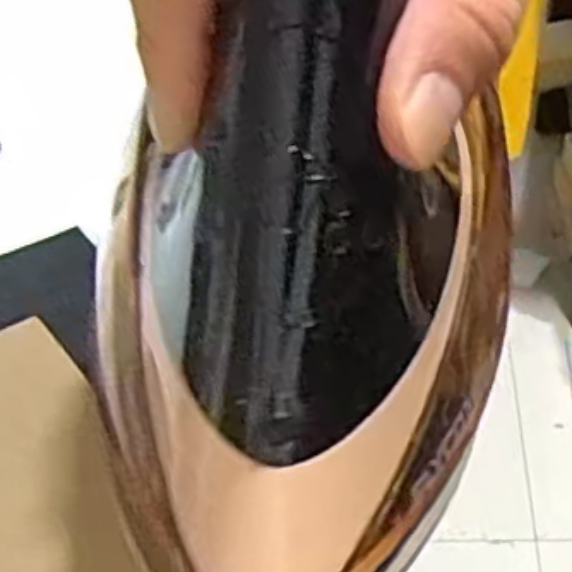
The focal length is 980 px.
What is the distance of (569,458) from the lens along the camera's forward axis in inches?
46.55

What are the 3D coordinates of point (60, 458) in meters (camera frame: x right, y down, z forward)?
(-0.063, 0.049, 0.280)

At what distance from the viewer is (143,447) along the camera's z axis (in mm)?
198

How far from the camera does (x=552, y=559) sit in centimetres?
107.8

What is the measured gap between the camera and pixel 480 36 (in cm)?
17.1

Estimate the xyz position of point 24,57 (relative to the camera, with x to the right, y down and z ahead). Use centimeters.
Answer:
(-16.0, -13.9, 65.8)

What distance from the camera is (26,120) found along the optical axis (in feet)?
2.24

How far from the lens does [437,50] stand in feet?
0.55

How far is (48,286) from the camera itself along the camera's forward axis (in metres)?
0.33

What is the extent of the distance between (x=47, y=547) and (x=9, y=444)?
4.1 centimetres

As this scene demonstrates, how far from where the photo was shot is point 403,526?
7.42 inches

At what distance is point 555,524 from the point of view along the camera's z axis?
1100 millimetres

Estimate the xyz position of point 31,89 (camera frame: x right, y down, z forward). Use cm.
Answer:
(-16.0, -12.2, 67.3)
